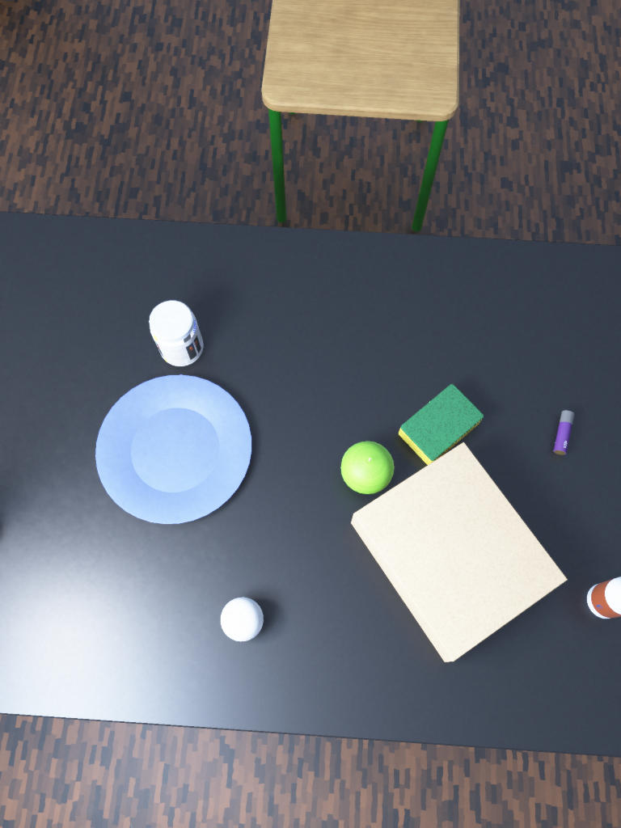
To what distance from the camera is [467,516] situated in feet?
3.207

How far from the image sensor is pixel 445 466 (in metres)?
1.001

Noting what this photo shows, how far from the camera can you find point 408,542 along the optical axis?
0.966 meters

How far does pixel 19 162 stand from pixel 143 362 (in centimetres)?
131.5

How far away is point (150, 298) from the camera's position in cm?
116.3

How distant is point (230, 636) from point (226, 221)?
137.7 centimetres

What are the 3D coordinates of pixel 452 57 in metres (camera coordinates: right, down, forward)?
(0.322, -0.808, 1.646)

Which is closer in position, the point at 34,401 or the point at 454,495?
the point at 454,495

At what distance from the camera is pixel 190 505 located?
103.8 cm

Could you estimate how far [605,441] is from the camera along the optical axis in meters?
1.083

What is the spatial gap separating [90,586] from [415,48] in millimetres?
1367

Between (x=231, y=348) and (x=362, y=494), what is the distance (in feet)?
1.007

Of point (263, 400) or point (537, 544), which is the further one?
point (263, 400)

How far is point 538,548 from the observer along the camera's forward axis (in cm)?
96.3

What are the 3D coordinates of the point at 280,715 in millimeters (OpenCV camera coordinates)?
(-39, 397, 956)

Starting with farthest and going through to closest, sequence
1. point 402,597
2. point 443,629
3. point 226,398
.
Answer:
point 226,398, point 402,597, point 443,629

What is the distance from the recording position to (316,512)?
3.435 ft
